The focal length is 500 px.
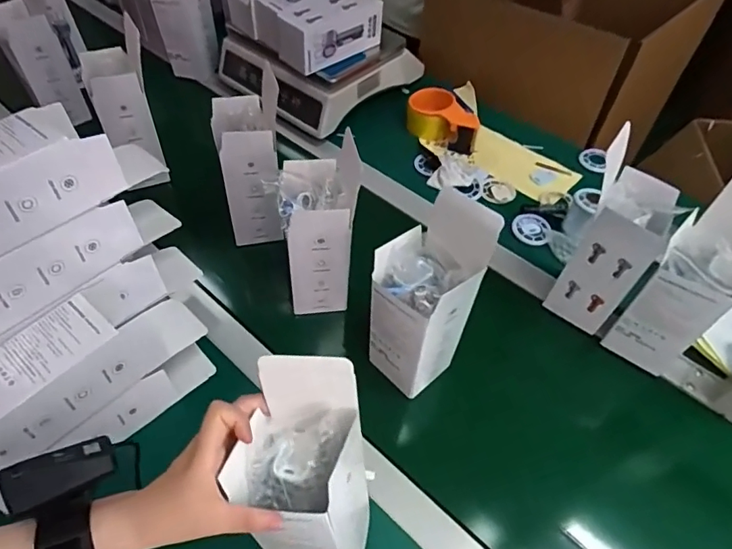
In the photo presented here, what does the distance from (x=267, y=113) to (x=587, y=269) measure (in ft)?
1.40

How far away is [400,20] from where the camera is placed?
996mm

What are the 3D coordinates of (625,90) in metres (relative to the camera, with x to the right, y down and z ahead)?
(0.411, -0.294, 0.826)

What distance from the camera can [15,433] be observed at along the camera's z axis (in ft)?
1.39

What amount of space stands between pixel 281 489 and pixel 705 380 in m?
0.53

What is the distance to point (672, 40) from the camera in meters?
0.85

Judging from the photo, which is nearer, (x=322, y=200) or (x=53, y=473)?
(x=53, y=473)

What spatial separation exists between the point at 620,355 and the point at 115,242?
0.61 meters

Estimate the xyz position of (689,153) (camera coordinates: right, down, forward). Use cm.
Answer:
(88.5, -33.4, 143.9)

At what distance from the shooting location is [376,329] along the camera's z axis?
0.57 meters

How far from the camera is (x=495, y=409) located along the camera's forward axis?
740 mm

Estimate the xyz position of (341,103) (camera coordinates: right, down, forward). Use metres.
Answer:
(-0.042, -0.284, 0.827)

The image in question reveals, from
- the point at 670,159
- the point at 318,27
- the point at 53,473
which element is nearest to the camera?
the point at 53,473

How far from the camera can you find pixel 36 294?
1.499 ft

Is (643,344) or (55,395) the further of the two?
(643,344)

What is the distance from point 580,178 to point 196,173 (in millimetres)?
970

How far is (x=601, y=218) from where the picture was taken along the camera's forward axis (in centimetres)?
54.0

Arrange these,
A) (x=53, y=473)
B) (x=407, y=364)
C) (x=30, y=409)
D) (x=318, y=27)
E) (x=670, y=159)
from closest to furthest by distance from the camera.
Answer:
(x=53, y=473) < (x=30, y=409) < (x=407, y=364) < (x=318, y=27) < (x=670, y=159)

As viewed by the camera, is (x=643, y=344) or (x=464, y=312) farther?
(x=643, y=344)

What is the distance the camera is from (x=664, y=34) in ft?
2.61

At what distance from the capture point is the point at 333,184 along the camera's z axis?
54.5 cm

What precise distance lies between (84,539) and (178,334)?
23.3 centimetres

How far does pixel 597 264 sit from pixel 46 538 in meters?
0.57
